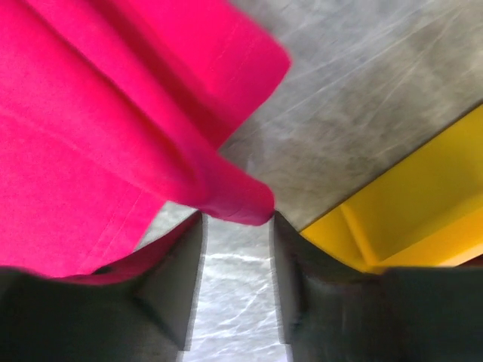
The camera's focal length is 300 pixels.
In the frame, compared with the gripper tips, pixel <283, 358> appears lower.
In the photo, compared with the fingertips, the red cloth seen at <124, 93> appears higher.
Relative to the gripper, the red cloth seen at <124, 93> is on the left.
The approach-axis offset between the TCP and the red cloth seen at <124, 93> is 1.1 cm.
